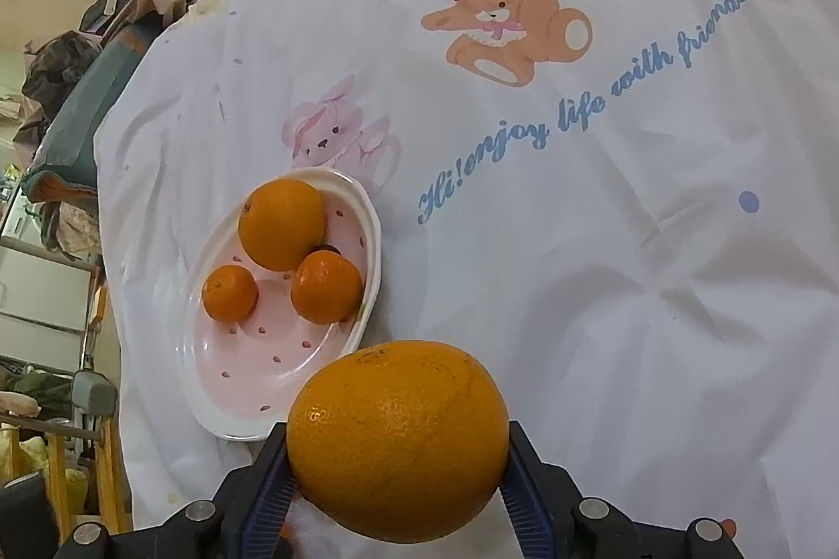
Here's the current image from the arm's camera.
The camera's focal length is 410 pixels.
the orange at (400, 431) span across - 6 centimetres
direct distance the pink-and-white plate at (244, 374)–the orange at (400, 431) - 22 centimetres
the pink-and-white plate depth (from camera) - 29 centimetres
